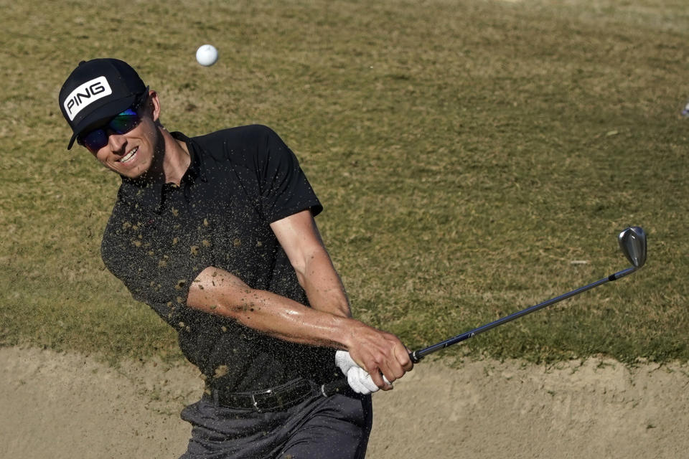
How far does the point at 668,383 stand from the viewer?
12.7 metres

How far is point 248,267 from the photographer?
25.5 ft

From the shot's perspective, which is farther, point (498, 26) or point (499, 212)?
point (498, 26)

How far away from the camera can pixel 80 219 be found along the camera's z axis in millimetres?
16641

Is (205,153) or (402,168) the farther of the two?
(402,168)

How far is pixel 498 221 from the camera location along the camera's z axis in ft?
55.3

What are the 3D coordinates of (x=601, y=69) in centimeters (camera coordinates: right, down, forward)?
(357, -222, 2427)

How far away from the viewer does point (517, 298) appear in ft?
47.5

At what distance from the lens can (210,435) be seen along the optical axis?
8.13m

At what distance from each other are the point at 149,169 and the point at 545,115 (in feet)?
46.2

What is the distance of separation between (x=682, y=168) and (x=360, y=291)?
19.8 ft

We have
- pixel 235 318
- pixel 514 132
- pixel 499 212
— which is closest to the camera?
pixel 235 318

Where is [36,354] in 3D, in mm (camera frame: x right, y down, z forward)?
(-2356, 959, 13344)

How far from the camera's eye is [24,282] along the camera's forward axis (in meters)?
14.9

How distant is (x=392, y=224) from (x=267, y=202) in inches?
349

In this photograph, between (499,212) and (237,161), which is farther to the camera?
(499,212)

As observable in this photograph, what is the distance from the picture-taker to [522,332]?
44.3ft

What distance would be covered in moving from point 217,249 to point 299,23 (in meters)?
17.6

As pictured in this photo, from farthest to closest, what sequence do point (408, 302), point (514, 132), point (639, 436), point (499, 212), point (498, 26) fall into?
point (498, 26) → point (514, 132) → point (499, 212) → point (408, 302) → point (639, 436)

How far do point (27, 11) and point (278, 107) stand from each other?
5.03m

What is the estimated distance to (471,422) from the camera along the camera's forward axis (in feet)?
40.3

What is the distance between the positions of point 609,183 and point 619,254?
277cm

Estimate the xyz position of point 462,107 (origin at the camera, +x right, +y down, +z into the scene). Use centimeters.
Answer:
(145, -149, 2137)
